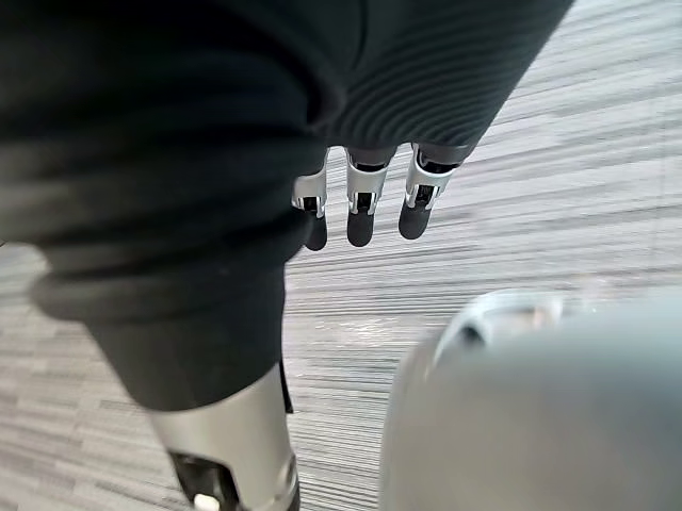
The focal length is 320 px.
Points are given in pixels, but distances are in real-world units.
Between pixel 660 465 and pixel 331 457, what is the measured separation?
449 millimetres

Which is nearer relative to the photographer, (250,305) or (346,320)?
(250,305)

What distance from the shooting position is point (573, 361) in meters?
0.197

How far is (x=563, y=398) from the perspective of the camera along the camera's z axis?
0.573 feet

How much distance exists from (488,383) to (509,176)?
42.9cm

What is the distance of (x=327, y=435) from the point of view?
0.519 meters

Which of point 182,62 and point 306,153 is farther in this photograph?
point 306,153

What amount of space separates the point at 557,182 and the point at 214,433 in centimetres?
58.2

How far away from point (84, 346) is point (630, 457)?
981 millimetres

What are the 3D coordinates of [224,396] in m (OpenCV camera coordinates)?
(-0.021, 0.025, 0.062)

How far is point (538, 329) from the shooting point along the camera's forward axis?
0.238 metres

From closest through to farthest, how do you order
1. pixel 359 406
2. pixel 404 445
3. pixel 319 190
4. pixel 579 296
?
pixel 319 190, pixel 404 445, pixel 579 296, pixel 359 406

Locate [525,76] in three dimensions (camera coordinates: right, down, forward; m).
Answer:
(0.328, -0.327, 0.545)

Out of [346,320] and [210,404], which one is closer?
[210,404]

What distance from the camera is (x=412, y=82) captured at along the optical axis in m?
0.069

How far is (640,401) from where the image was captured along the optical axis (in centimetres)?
16.9

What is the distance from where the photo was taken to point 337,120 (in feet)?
0.247

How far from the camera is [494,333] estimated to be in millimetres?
240

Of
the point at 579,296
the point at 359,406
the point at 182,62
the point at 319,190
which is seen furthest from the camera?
the point at 359,406

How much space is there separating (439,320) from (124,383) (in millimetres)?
488

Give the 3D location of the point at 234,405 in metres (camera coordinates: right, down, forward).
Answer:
(-0.019, 0.027, 0.064)

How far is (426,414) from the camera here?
0.210m
